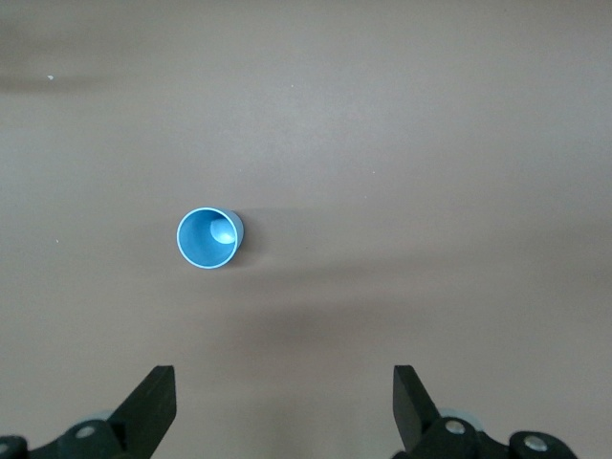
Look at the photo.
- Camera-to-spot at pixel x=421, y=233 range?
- 57.8 cm
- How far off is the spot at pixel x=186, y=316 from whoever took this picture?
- 60.0 cm
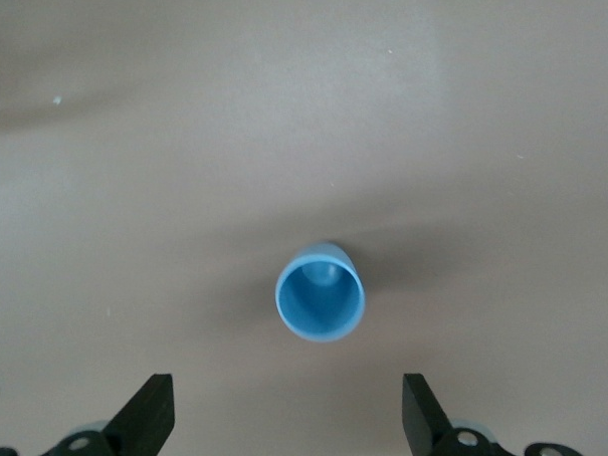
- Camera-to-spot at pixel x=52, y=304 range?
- 48.0 cm
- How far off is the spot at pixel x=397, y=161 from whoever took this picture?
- 41.7 cm
